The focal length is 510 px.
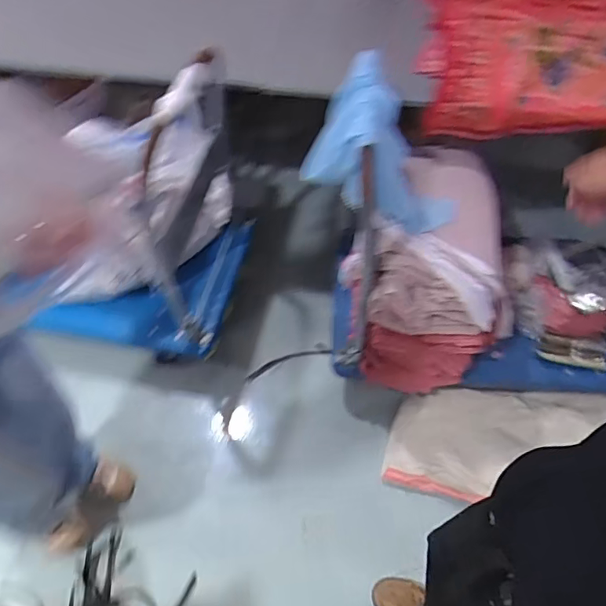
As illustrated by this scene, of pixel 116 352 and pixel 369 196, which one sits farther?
pixel 116 352

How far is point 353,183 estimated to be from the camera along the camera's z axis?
108.0 cm

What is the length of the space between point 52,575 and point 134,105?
5.459ft

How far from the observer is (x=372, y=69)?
1.153 metres

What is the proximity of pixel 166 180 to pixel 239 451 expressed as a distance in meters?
0.824

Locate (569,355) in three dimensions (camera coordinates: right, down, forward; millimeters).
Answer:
(742, 148, 1428)

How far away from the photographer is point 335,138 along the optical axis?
1.043 meters

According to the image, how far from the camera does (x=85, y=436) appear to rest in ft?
4.709

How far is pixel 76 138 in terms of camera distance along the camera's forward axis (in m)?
1.553

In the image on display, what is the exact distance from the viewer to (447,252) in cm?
117.8

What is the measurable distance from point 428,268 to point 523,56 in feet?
2.406

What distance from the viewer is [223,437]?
5.001ft

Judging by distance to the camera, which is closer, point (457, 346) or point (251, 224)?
point (457, 346)

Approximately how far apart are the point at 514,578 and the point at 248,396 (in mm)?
1177

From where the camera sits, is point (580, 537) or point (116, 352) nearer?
point (580, 537)

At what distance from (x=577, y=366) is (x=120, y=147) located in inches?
57.94

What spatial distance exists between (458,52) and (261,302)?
3.103 ft

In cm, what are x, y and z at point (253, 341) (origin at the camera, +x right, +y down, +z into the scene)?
(-16.5, 12.6, 169.7)

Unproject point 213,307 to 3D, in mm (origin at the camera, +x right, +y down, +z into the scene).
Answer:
(-286, 14, 1631)

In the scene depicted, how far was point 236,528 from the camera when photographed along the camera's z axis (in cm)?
139.4

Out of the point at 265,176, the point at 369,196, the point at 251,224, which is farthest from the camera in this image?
the point at 265,176

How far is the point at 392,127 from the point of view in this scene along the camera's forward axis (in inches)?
43.64

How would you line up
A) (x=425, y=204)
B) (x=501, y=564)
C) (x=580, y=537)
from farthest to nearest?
1. (x=425, y=204)
2. (x=501, y=564)
3. (x=580, y=537)
